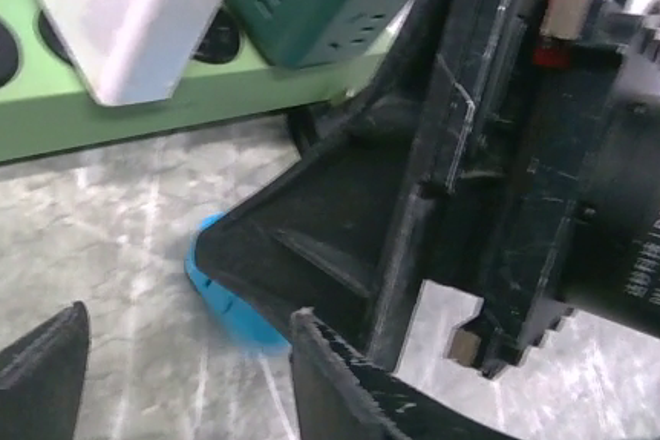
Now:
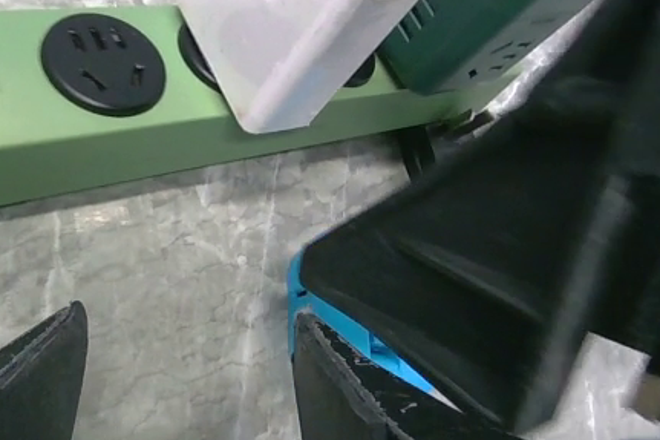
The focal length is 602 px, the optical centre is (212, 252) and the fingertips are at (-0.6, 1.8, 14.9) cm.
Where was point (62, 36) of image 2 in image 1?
out of view
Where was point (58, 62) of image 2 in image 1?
out of view
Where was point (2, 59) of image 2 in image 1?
out of view
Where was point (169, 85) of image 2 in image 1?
[24, 62]
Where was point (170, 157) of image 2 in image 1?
[36, 136]
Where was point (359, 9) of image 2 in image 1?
out of view
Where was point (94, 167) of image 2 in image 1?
out of view
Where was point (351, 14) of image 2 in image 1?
out of view
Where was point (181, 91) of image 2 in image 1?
[37, 68]
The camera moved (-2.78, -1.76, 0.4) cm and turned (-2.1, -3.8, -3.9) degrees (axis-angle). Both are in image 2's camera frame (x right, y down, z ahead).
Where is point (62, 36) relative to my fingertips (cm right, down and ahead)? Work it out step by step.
Same point in image 1: out of view, so can't triangulate
Depth: about 16.9 cm
Right of the camera = (x - centre x) * depth / focal length = (62 - 212) * 16.9 / 602 = -4.2 cm
Down from the camera = (y - centre y) * depth / focal length = (36 - 252) * 16.9 / 602 = -6.1 cm
Offset = (right, down, depth) - fingertips = (-4.2, -6.1, 16.9) - (-0.6, 1.8, 14.9) = (-3.6, -7.9, 2.0) cm
Between the fingers? no
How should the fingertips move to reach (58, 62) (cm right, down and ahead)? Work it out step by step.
Same point in image 1: out of view, so can't triangulate
Depth: about 16.4 cm
Right of the camera = (x - centre x) * depth / focal length = (58 - 212) * 16.4 / 602 = -4.2 cm
Down from the camera = (y - centre y) * depth / focal length = (62 - 252) * 16.4 / 602 = -5.2 cm
Offset = (right, down, depth) - fingertips = (-4.2, -5.2, 16.4) - (-0.6, 1.8, 14.9) = (-3.6, -7.0, 1.5) cm
Between the fingers? no
